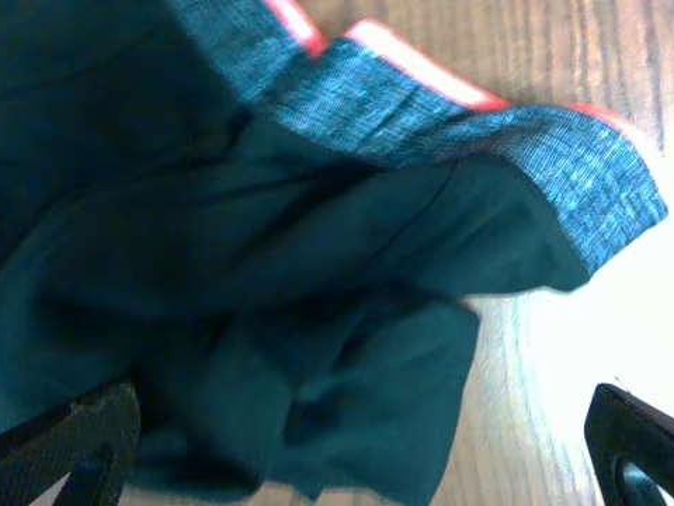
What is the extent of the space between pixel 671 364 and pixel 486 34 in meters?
0.157

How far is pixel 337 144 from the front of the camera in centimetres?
16.4

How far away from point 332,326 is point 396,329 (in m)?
0.024

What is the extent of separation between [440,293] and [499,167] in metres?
0.055

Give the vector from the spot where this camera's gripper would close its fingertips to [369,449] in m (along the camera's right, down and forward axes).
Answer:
(0.009, 0.047, 0.095)

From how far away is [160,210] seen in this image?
0.501ft

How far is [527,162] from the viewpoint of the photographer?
137 mm

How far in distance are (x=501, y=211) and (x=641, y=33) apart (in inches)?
3.97

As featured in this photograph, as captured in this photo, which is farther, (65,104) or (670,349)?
(65,104)

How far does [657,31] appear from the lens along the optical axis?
166 millimetres

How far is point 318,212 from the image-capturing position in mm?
146

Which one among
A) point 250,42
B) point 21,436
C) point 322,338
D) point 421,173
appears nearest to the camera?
point 21,436

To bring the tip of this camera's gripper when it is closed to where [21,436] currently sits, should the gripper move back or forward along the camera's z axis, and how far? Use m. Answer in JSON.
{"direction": "back", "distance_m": 0.022}

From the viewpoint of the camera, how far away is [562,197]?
0.462 ft

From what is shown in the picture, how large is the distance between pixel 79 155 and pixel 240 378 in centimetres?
11.9

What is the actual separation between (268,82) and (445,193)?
10.1 cm

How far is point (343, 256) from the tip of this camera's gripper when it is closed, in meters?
0.065

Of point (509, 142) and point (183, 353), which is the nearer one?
point (509, 142)

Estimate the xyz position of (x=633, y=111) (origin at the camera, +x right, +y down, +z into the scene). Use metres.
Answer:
(0.117, -0.056, 0.172)

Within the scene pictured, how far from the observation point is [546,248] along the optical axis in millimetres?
148

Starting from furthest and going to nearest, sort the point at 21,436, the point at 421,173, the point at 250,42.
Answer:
1. the point at 250,42
2. the point at 421,173
3. the point at 21,436

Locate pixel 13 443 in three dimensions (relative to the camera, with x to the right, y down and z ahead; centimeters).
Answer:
(-4.8, 2.8, 7.0)

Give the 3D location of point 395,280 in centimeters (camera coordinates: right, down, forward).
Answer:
(2.1, 1.0, 16.4)

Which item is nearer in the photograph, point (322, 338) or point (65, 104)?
point (322, 338)

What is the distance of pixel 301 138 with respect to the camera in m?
0.160

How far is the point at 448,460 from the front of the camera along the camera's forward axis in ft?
0.693

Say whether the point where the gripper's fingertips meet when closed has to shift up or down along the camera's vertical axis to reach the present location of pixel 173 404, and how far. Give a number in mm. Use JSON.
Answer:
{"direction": "down", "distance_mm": 25}
